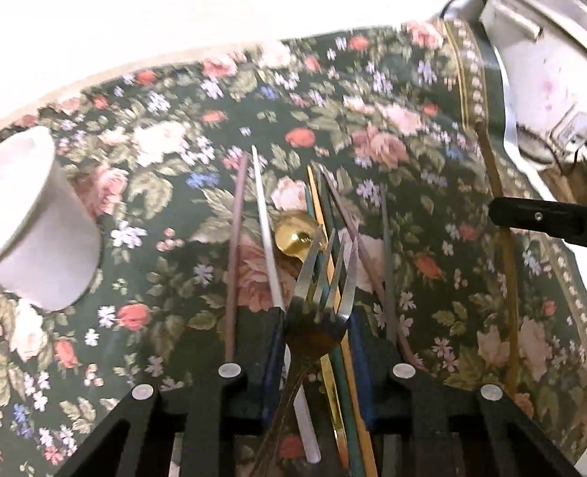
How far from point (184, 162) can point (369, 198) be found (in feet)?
0.515

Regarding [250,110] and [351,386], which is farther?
[250,110]

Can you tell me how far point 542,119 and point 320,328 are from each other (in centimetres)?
38.4

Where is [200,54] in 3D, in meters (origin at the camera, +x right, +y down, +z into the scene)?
(-0.115, -0.218, 0.284)

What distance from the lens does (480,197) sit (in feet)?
0.819

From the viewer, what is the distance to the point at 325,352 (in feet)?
0.387

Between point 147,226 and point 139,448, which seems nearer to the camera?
point 139,448

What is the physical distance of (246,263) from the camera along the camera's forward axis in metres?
0.192

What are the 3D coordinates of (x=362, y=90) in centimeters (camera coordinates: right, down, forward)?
(8.2, -18.3, 31.8)

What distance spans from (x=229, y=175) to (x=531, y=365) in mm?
300

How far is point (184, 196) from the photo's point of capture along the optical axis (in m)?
0.213

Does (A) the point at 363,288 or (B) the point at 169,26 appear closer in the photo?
(A) the point at 363,288

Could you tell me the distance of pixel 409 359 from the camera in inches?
6.60

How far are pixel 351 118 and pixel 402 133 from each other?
5.9 centimetres

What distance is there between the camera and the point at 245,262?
0.192 m

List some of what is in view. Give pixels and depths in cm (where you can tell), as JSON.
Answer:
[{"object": "fork", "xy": [324, 278], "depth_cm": 12.6}, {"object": "cup", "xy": [26, 216]}]

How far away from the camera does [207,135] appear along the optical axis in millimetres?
248

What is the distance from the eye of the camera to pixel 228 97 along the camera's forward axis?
280 millimetres
